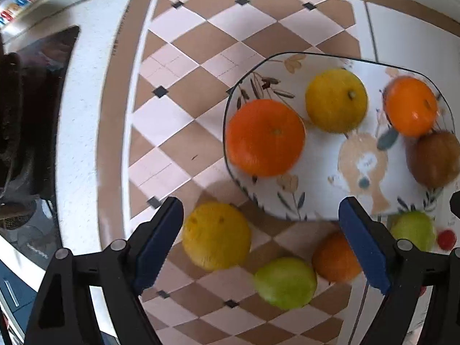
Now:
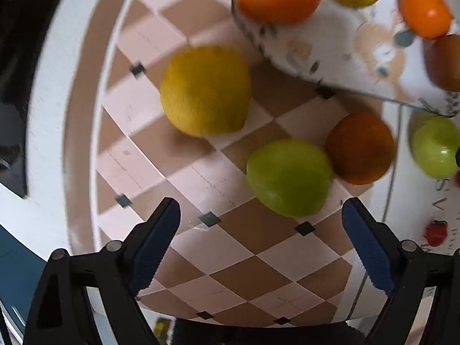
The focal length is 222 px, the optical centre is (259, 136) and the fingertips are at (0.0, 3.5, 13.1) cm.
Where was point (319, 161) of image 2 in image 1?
[306, 277]
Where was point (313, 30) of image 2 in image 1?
[300, 161]
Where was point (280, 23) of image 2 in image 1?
[268, 175]
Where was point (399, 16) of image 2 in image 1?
[384, 116]
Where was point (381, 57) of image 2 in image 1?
[363, 168]
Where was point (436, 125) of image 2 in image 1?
[412, 221]
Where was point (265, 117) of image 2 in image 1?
[264, 237]
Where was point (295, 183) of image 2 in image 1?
[289, 294]
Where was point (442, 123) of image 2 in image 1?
[418, 219]
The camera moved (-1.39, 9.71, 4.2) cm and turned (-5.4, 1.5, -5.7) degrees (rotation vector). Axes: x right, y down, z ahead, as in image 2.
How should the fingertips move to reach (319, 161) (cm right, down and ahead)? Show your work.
Match in image 1: (306, 277)
Lens distortion: too large to triangulate
Estimated depth: about 13.6 cm
Right of the camera = (x - centre x) * depth / focal length = (319 - 259) * 13.6 / 222 = 3.7 cm
Down from the camera = (y - centre y) * depth / focal length = (161 - 136) * 13.6 / 222 = 1.5 cm
Offset = (right, down, depth) - fingertips = (3.7, 1.5, 13.6) - (0.0, 3.5, 13.1) = (3.7, -2.0, 0.5) cm
Would the fingertips close on that exact spot? maybe
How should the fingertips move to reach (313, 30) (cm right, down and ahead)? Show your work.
Match in image 1: (300, 161)
Lens distortion: too large to triangulate
Estimated depth: about 17.0 cm
Right of the camera: about 4.6 cm
Down from the camera: about -9.1 cm
Offset = (right, down, depth) - fingertips = (4.6, -9.1, 17.0) - (0.0, 3.5, 13.1) = (4.6, -12.6, 3.9) cm
Would the fingertips close on that exact spot? no
